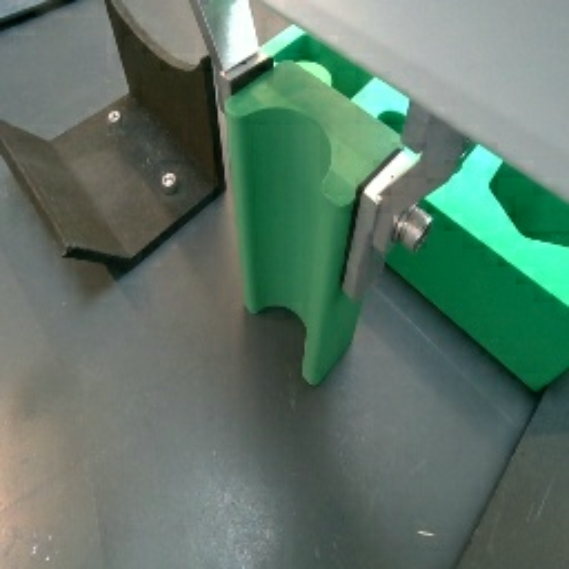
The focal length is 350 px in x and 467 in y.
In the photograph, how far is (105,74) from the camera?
0.315m

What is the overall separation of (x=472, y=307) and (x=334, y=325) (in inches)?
3.42

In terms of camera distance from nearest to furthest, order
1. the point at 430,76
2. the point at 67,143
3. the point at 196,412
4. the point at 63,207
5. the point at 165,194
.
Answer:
the point at 430,76, the point at 196,412, the point at 63,207, the point at 165,194, the point at 67,143

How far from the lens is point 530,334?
17.1 centimetres

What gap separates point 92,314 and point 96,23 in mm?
276

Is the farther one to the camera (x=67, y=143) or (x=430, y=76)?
(x=67, y=143)

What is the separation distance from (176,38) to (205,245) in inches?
8.22

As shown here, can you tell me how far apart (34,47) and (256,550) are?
0.390 metres

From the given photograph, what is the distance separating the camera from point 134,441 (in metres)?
0.174

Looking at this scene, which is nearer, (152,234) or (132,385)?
(132,385)

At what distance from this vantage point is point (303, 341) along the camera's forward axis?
0.200 metres

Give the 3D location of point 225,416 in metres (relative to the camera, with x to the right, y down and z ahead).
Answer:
(-0.027, 0.050, 0.180)

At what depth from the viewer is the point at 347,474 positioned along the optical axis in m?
0.168

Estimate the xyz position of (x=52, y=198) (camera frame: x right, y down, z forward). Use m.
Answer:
(-0.133, -0.039, 0.204)

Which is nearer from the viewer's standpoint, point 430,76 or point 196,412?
point 430,76

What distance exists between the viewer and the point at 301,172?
0.476 feet

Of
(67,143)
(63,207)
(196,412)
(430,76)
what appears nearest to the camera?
(430,76)

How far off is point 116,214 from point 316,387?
15.6cm

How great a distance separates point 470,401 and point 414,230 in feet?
0.385

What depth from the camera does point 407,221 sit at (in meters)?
0.105

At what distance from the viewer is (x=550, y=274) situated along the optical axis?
0.159 metres

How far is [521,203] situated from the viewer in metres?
0.211

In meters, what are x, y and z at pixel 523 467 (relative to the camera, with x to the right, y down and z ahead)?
(0.112, 0.062, 0.157)
